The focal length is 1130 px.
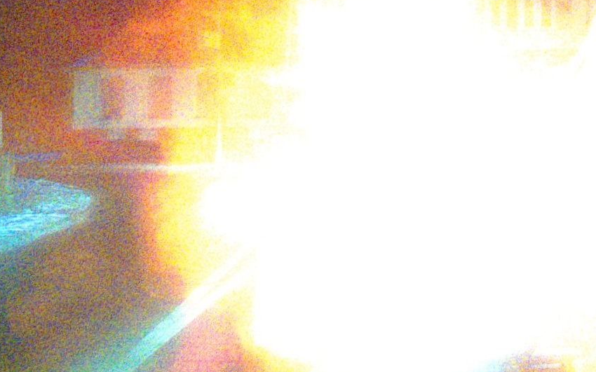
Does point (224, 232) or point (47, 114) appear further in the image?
point (47, 114)

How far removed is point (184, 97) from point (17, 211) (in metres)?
34.5

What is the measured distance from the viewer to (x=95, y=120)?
53.0 meters

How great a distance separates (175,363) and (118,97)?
4653cm

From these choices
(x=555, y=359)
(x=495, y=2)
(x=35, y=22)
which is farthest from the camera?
(x=35, y=22)

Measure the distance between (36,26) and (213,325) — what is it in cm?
6226

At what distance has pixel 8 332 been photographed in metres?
8.58

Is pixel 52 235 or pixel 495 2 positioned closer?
pixel 52 235

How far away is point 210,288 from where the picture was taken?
10308 mm

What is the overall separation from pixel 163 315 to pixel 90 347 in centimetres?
101

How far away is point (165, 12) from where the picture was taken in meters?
70.0

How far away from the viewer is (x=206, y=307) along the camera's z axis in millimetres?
9305

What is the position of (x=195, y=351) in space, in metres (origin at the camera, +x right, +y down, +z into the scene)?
(-0.66, 1.03, 7.59)

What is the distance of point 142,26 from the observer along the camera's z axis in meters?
68.8

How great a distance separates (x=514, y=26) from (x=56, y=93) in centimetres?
2804

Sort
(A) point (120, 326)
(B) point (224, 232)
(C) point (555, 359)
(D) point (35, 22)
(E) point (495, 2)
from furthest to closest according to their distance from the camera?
(D) point (35, 22) > (E) point (495, 2) > (B) point (224, 232) > (A) point (120, 326) > (C) point (555, 359)

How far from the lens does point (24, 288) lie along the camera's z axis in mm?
10820

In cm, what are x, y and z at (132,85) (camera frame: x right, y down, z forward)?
(-747, -437, 5251)

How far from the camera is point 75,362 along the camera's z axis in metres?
7.37

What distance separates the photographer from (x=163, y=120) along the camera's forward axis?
5207 cm

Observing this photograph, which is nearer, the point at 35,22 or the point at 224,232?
the point at 224,232

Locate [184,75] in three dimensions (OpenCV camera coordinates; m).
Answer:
(-5.05, -4.77, 51.73)

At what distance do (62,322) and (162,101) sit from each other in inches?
1733
